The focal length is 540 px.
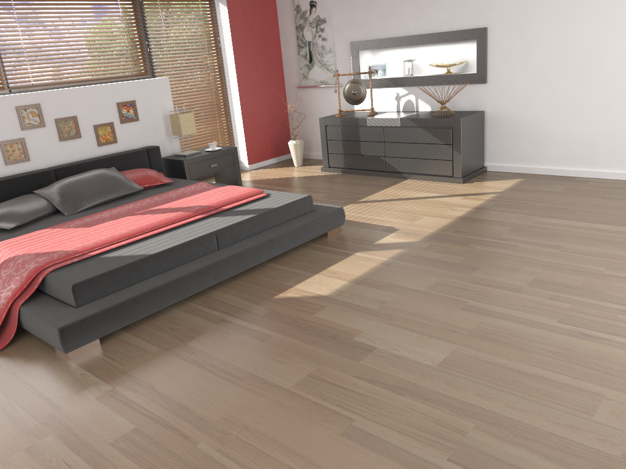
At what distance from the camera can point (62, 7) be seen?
500cm

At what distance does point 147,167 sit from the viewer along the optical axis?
530 centimetres

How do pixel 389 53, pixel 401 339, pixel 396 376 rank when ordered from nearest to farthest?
pixel 396 376
pixel 401 339
pixel 389 53

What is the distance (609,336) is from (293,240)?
1974 millimetres

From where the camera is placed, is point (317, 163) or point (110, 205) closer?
point (110, 205)

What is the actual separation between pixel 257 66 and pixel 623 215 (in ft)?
14.4

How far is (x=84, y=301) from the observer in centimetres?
277

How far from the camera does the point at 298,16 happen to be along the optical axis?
6468 mm

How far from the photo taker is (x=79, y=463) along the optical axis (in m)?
1.91

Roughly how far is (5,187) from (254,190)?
2054 mm

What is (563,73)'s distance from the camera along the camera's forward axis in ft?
15.7

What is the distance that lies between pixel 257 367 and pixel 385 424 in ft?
2.24

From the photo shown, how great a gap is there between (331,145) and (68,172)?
8.89 ft

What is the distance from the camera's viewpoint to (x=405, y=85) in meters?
5.81

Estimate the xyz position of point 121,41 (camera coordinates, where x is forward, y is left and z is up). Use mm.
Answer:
(5418, 1909, 1927)

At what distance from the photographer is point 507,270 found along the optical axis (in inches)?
124

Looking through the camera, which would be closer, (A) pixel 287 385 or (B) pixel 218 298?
(A) pixel 287 385

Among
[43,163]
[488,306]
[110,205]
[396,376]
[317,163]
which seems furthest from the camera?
[317,163]

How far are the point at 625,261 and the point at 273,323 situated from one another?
2.03m

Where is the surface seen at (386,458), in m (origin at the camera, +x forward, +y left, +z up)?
(1.79, -0.24, -0.74)

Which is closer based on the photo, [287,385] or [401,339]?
[287,385]

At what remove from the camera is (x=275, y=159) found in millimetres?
6978

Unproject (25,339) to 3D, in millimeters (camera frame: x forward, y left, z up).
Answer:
(2872, 1520, -559)
